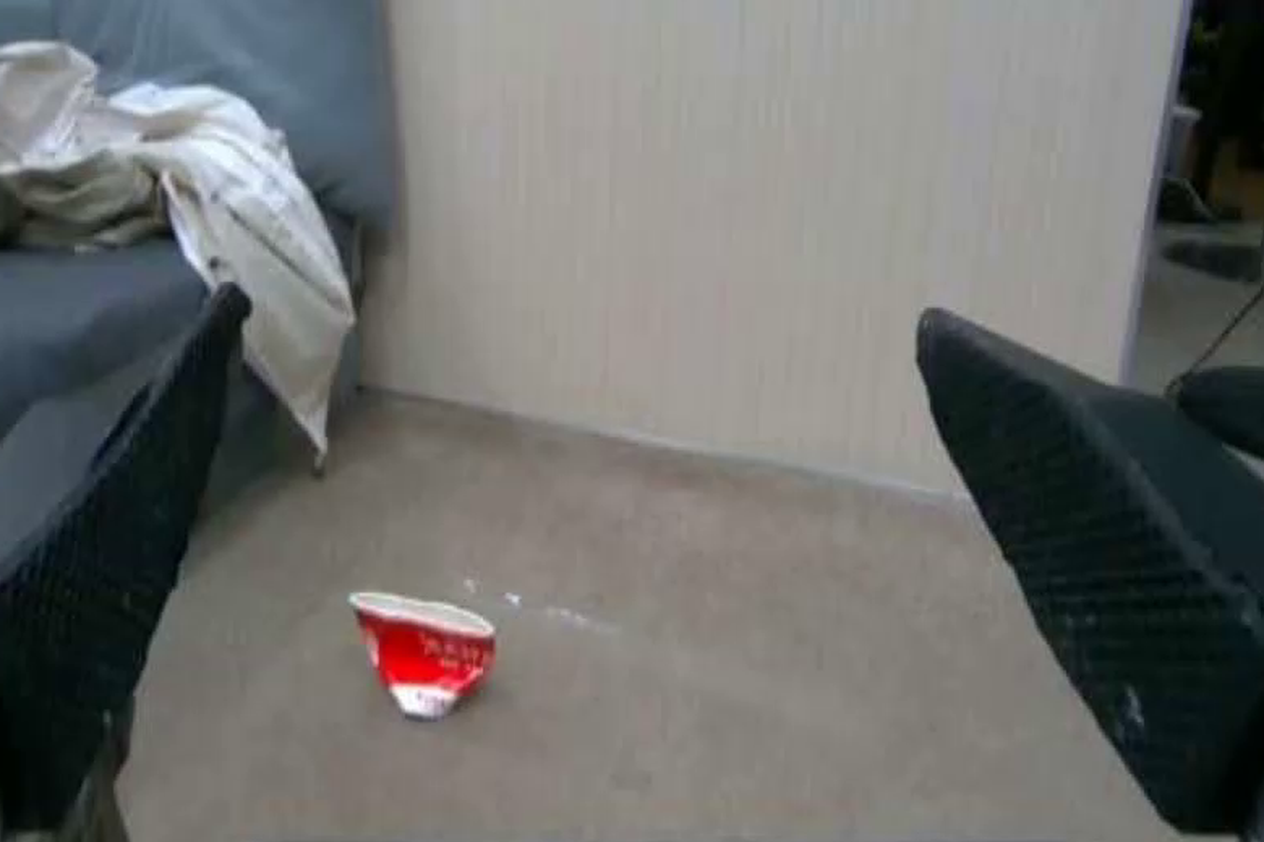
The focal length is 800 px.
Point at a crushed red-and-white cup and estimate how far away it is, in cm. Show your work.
Pixel: (427, 654)
Edges: (367, 651), (490, 670)
Size in pixels = √((490 − 367)² + (670 − 651)²) = 124 px
Actual size ≈ 13.1 cm
Distance from the camera = focal length × actual size / size in pixels = 800 × 13.1 / 124 = 84.5 cm
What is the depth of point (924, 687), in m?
0.838
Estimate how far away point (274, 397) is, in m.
1.158
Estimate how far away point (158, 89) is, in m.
1.230
